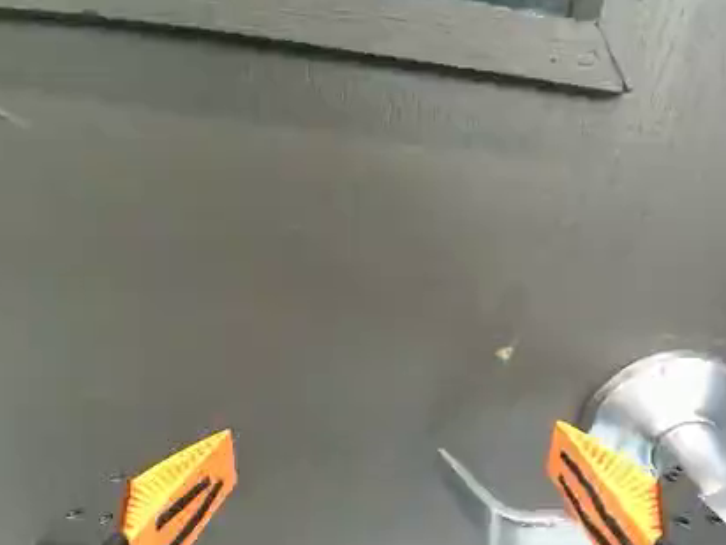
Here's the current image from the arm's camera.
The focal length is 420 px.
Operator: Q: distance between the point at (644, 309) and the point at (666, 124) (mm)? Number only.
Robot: 76
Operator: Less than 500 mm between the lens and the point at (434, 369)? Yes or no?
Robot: yes
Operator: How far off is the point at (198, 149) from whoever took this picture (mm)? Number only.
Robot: 180
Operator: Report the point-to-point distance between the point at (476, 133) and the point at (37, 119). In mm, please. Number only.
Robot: 172
